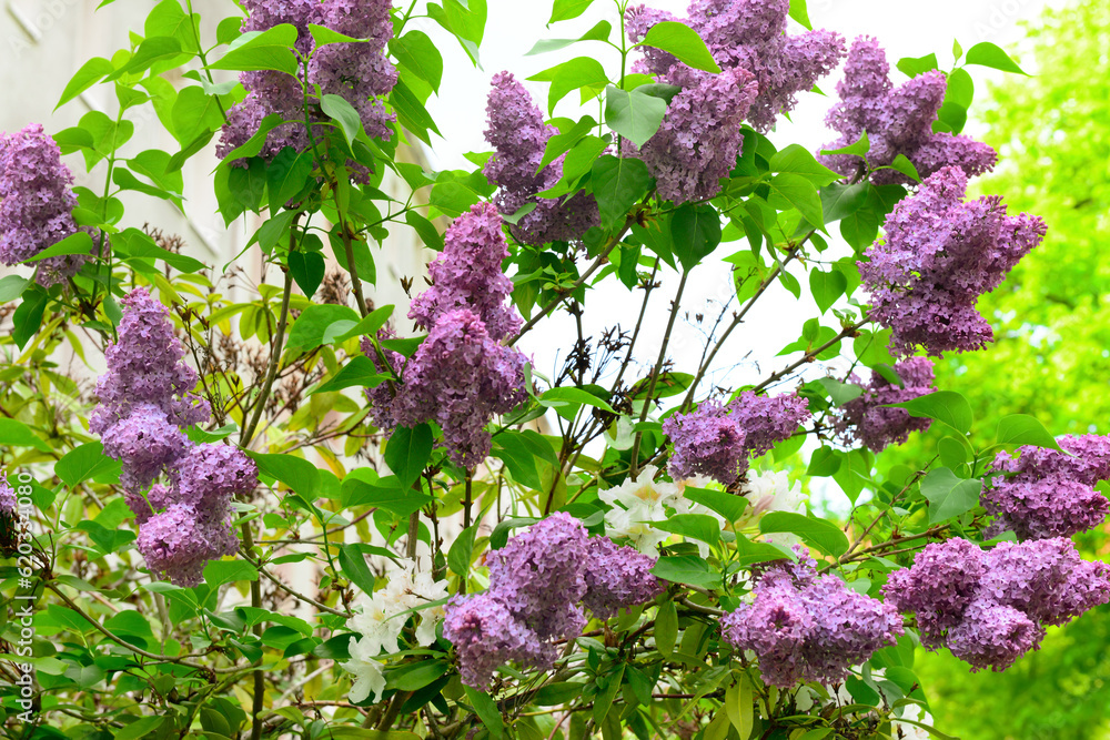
- I need the width of the purple lilac flower cluster at (164, 446).
(A) 0.052 metres (B) 0.296 metres (C) 0.093 metres (D) 0.166 metres
- C
- How far away does the lilac blossom panicle at (543, 597) sit from the point where this was shot?
(A) 0.386 metres (B) 0.803 metres
- B
- how long is the purple lilac flower cluster at (164, 446) actually, not in the image
(A) 0.514 metres (B) 0.328 metres (C) 0.209 metres (D) 0.133 metres
- C
